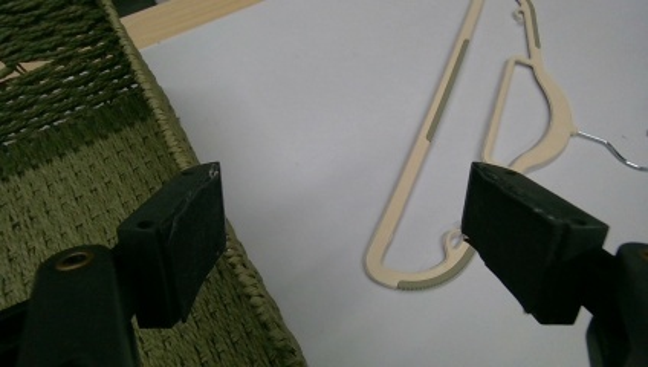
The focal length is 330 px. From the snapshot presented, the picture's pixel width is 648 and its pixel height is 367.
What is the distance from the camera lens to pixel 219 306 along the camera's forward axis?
0.24m

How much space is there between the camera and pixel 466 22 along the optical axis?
15.47 inches

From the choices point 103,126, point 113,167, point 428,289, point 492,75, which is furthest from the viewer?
point 492,75

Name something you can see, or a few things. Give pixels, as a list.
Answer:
- hanger (414, 276)

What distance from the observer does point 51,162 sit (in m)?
0.29

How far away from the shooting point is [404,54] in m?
0.37

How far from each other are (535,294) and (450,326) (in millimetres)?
181

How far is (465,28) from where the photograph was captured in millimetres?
387

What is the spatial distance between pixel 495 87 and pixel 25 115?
44.5 centimetres

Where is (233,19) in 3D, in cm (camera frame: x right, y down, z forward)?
(-10.8, -19.6, 39.2)

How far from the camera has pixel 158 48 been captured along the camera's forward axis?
0.37 m

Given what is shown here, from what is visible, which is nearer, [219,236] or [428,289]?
[219,236]

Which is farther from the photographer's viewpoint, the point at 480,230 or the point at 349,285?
the point at 349,285

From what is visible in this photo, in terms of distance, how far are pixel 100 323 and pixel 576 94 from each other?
1.410 feet

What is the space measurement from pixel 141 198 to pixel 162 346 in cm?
12.1

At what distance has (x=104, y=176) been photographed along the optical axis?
0.942ft

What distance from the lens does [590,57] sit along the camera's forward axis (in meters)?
0.37

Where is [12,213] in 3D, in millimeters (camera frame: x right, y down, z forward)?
(-255, 24, 270)
